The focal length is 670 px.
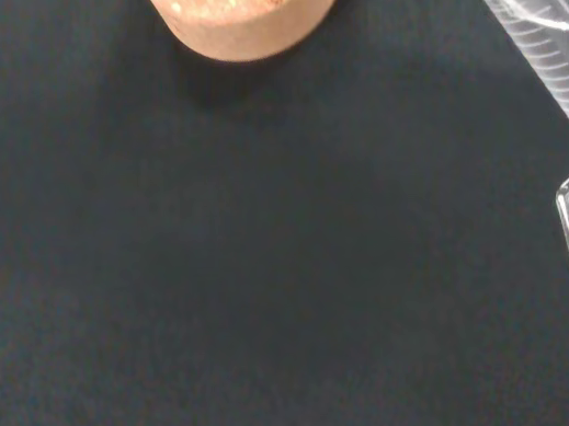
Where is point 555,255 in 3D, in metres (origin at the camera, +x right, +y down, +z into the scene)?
(0.092, 0.015, 0.232)

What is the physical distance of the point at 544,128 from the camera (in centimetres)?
24.3

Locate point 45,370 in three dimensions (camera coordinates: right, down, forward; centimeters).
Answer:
(-9.0, 5.9, 25.2)

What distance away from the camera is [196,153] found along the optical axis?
10.42 inches

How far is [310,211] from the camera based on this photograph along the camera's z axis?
0.250 metres

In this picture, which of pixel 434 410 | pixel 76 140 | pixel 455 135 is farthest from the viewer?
pixel 76 140

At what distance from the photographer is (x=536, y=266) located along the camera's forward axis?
0.761 feet

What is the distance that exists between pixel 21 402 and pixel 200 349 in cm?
7.1

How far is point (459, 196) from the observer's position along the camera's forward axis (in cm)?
24.2

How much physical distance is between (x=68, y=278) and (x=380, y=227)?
0.400 ft

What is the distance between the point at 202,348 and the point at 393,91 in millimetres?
120

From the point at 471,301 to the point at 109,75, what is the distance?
171 mm

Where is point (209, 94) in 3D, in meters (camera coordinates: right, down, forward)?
(-0.030, -0.048, 0.270)

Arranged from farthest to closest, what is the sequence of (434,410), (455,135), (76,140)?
(76,140) > (455,135) > (434,410)

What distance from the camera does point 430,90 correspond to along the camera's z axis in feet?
0.834

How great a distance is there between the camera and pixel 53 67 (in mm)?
286

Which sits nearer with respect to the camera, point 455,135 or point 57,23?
point 455,135

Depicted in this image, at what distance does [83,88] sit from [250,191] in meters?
0.087

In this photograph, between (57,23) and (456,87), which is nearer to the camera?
(456,87)

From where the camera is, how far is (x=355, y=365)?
0.766 feet

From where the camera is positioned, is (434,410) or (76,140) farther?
(76,140)

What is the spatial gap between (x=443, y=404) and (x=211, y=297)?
0.089m

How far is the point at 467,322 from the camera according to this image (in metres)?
0.231
